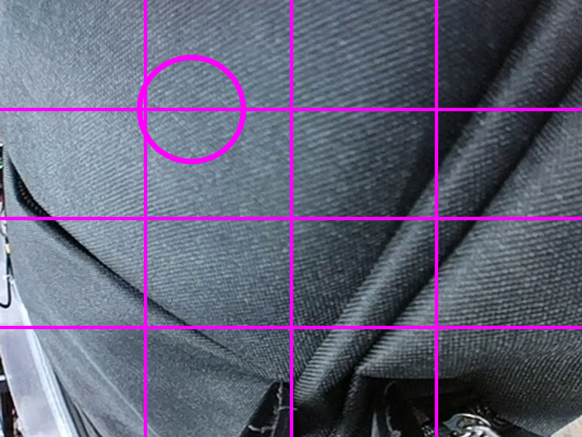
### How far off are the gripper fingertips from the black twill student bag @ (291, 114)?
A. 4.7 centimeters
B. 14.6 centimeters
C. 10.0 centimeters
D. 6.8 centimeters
D. 6.8 centimeters

